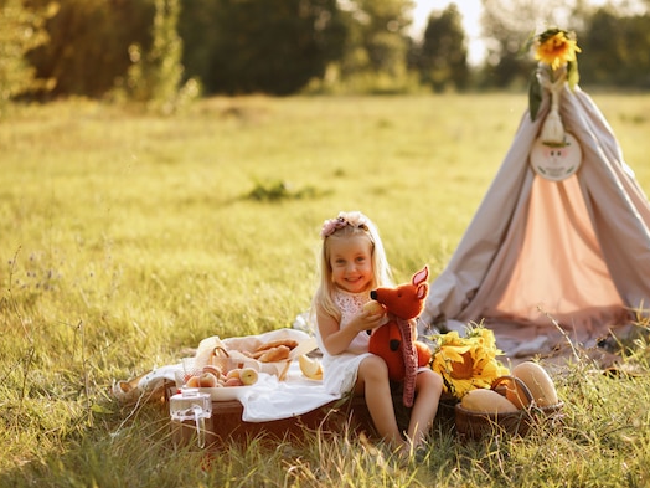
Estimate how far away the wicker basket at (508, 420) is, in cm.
335.7
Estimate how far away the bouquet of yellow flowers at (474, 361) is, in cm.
362.3
